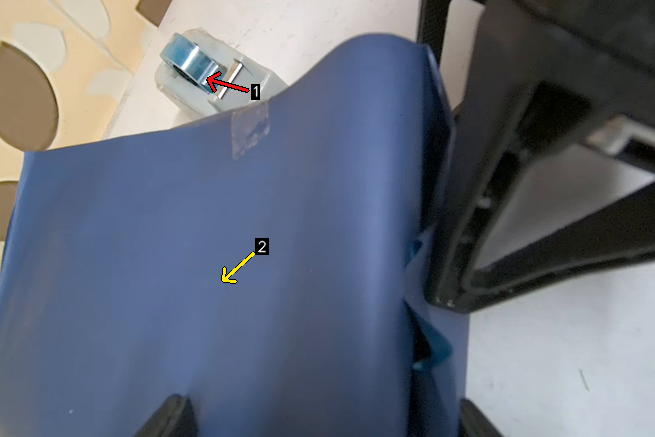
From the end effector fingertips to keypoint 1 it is 23.2 cm.
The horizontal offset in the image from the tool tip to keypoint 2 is 3.0 cm to the left.
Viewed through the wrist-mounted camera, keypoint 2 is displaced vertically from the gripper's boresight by 1.9 cm up.
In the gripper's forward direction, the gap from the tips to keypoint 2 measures 3.0 cm.
